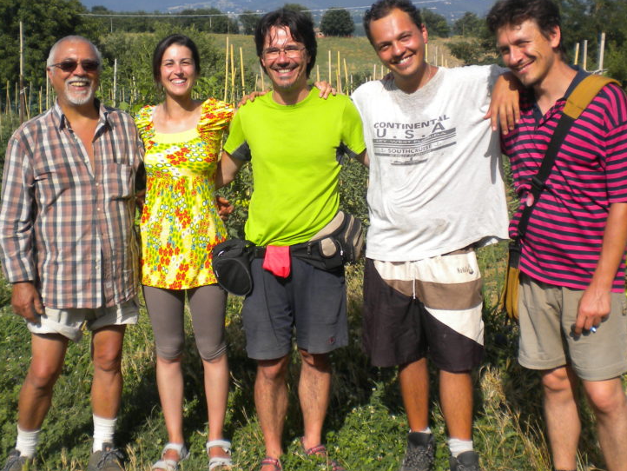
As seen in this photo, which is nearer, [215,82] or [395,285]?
[395,285]

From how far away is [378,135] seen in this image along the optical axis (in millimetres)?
2779

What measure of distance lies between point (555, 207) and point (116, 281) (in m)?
1.96

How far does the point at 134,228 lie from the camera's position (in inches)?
123

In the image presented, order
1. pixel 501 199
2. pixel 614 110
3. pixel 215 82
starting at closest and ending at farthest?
1. pixel 614 110
2. pixel 501 199
3. pixel 215 82

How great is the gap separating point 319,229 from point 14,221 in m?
1.36

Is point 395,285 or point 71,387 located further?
point 71,387

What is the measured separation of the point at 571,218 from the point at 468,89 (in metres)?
0.69

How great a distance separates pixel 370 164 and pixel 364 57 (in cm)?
4940

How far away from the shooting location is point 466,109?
2.65 meters

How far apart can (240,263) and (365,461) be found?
1259mm

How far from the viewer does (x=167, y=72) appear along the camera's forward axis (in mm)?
2957

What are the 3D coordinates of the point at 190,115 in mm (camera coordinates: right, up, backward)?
(-594, 582, -3039)

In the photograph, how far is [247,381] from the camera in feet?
13.3

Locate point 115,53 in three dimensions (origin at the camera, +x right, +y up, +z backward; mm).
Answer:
(-11357, 10416, -35809)

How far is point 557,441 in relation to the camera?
2.71 m

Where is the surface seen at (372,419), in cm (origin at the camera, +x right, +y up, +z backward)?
(33, -104, -364)

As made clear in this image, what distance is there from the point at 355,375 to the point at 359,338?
44 centimetres

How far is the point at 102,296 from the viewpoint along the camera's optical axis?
2920mm

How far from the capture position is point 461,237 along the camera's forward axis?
2.71 m

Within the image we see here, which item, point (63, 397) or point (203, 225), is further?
point (63, 397)

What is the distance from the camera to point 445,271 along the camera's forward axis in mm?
2738

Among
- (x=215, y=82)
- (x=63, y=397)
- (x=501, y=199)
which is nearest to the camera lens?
(x=501, y=199)
